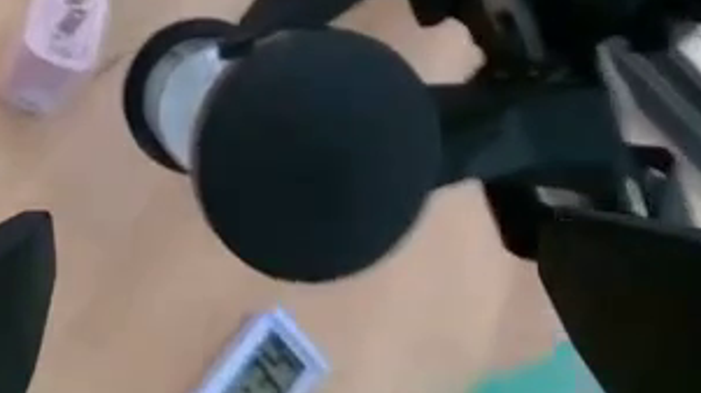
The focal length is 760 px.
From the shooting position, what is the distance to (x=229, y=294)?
0.326m

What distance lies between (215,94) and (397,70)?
3.3 cm

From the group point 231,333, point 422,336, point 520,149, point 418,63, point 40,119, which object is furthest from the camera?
point 418,63

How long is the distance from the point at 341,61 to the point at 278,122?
0.051 feet

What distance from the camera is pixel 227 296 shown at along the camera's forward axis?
12.79 inches

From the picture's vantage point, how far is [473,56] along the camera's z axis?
495mm

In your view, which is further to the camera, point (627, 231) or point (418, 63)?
point (418, 63)

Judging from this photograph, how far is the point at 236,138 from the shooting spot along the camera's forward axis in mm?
131

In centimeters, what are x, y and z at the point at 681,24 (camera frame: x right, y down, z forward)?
(8.1, -4.3, 19.7)

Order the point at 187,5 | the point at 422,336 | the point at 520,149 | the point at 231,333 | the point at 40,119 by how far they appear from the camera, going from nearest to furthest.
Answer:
the point at 520,149 → the point at 40,119 → the point at 231,333 → the point at 187,5 → the point at 422,336

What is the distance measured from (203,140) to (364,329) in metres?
0.250

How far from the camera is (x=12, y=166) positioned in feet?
0.920

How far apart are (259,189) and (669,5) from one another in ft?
0.395

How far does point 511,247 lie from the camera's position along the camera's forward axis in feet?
0.848

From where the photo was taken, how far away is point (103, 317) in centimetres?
28.6

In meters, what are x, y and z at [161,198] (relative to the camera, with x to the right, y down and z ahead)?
(-0.081, 0.001, 0.319)

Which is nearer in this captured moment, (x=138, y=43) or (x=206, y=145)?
(x=206, y=145)

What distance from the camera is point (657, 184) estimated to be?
0.207 m

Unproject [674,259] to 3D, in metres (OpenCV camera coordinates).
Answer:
(0.034, 0.006, 0.087)

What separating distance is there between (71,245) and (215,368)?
7.5cm

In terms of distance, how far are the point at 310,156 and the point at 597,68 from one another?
102 mm

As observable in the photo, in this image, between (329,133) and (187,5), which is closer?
(329,133)

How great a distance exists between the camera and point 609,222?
9.9 centimetres
